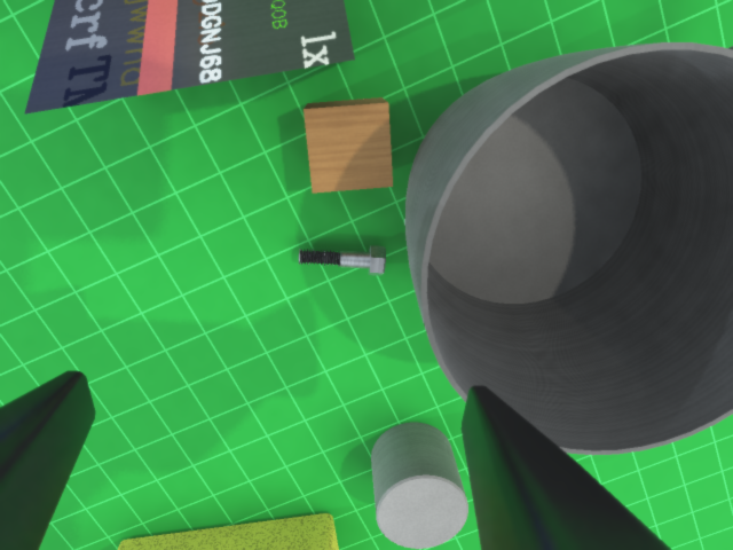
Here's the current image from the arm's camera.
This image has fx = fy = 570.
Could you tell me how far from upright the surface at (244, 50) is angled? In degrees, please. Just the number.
37

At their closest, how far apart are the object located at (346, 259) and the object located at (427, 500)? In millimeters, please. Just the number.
65

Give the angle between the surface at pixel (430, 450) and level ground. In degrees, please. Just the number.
90

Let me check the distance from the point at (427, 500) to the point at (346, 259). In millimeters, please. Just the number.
89

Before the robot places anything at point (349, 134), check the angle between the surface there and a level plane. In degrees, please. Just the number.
0

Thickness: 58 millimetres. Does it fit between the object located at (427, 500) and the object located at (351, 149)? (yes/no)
yes

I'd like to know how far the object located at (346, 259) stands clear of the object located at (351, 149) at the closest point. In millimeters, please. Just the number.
23

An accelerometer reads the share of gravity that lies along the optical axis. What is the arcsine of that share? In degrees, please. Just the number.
69

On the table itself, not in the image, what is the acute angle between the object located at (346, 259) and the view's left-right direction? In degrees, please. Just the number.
5

